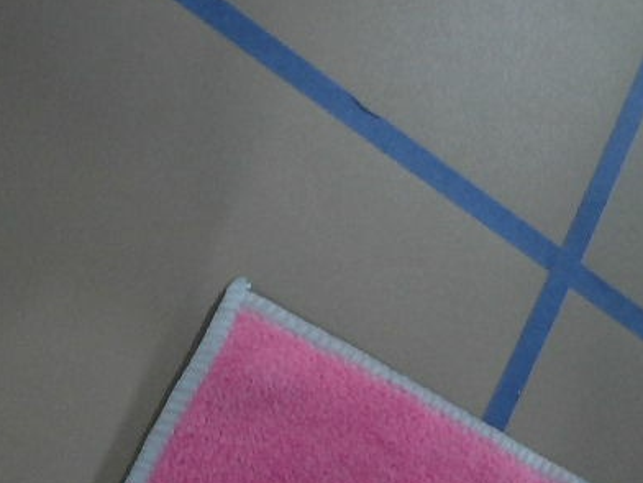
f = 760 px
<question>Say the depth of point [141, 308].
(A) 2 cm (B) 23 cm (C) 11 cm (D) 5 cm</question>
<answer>B</answer>
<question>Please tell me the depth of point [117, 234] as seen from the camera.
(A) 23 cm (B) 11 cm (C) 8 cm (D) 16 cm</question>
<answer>A</answer>
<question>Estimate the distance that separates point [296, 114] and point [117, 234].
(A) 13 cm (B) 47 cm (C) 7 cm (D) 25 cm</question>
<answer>C</answer>
